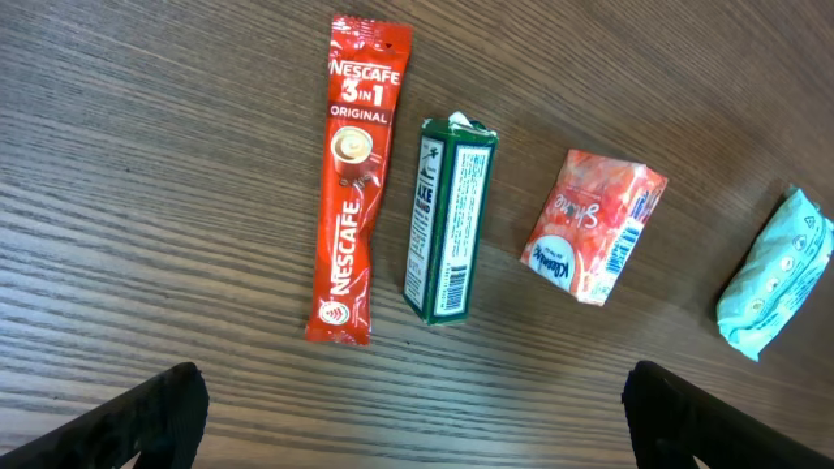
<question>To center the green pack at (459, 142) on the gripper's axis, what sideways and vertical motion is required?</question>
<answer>Right 1.8 cm, up 2.8 cm</answer>
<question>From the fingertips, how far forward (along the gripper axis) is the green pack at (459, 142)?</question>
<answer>10.9 cm</answer>
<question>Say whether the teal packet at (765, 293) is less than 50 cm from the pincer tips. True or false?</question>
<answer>True</answer>
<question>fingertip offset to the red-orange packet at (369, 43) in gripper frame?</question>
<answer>Left 2.0 cm, up 6.7 cm, forward 12.4 cm</answer>
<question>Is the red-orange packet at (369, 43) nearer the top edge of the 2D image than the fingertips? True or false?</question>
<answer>True</answer>
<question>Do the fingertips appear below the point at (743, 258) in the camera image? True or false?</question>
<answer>True</answer>
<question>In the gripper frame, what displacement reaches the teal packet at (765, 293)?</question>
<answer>Right 27.3 cm, down 11.4 cm, forward 20.5 cm</answer>
